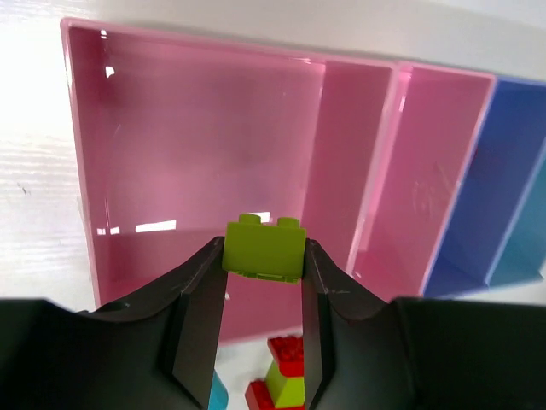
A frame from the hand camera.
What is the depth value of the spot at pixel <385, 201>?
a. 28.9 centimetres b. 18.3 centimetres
a. 28.9 centimetres
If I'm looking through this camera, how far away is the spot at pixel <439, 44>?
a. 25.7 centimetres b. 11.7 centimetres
a. 25.7 centimetres
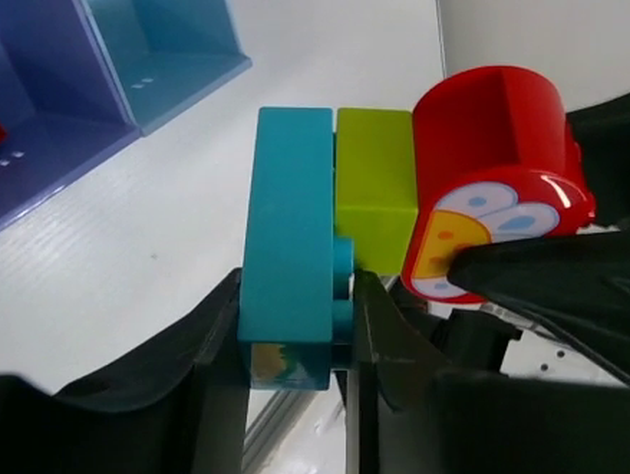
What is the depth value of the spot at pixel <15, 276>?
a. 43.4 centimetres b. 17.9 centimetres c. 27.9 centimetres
c. 27.9 centimetres
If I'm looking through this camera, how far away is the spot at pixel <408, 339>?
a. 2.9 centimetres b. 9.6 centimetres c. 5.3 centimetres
b. 9.6 centimetres
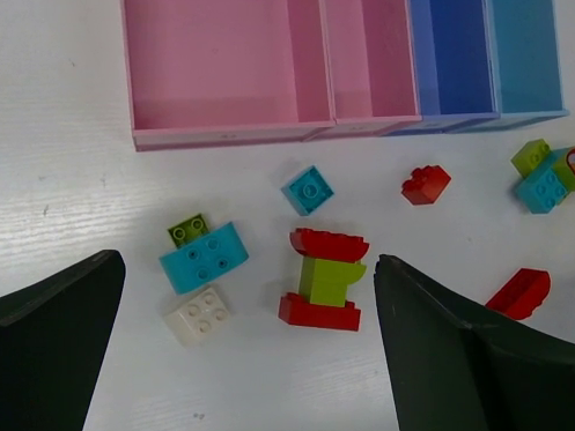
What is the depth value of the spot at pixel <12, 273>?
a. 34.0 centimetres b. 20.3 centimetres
a. 34.0 centimetres
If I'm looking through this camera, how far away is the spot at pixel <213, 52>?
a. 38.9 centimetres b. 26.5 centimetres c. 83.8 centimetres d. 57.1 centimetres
a. 38.9 centimetres
